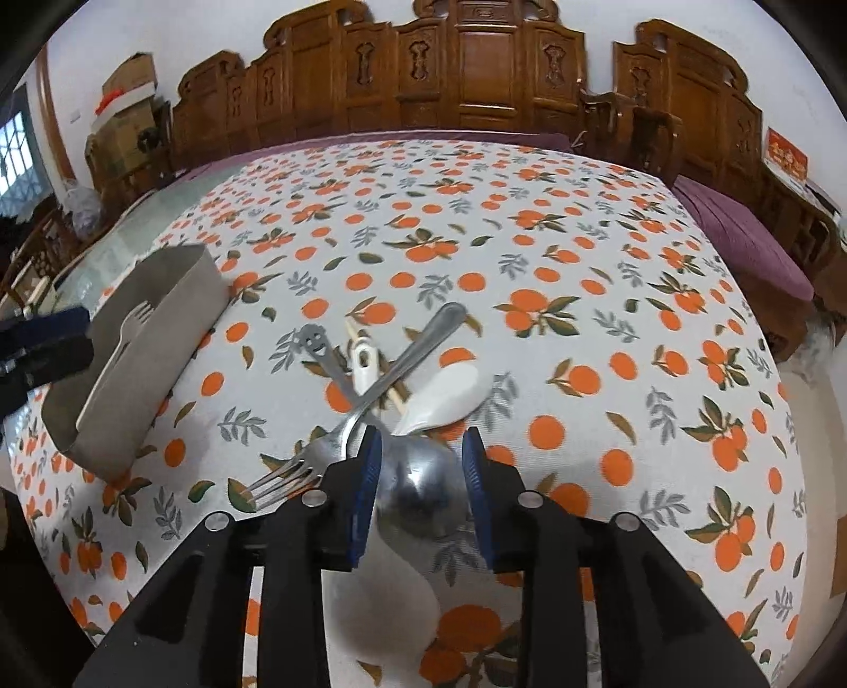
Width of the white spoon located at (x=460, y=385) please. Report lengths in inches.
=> Best guess: 0.9 in.
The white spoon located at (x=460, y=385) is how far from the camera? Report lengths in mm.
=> I'd say 168 mm.
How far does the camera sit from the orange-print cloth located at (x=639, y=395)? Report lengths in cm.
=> The depth is 16.8 cm.
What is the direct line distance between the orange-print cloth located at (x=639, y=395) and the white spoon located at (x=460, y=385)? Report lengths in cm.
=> Roughly 11.5 cm.
